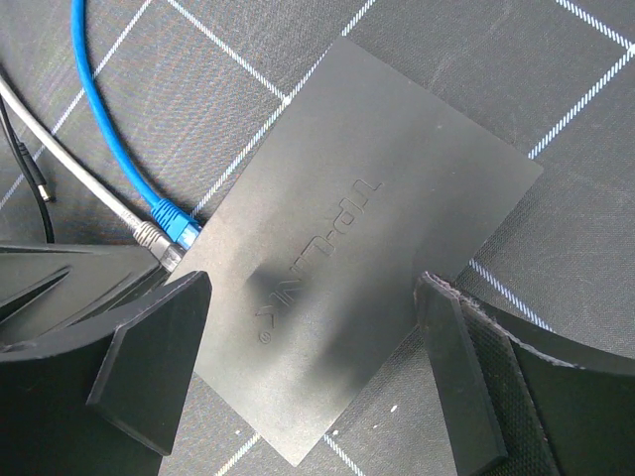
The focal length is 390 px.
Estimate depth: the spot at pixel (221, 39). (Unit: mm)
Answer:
203
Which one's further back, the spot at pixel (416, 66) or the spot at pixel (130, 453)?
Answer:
spot at pixel (416, 66)
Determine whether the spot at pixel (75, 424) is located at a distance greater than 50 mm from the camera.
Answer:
Yes.
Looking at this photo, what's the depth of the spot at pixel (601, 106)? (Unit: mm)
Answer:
161
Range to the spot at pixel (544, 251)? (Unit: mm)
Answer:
165
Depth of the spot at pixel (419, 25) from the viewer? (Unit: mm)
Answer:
179
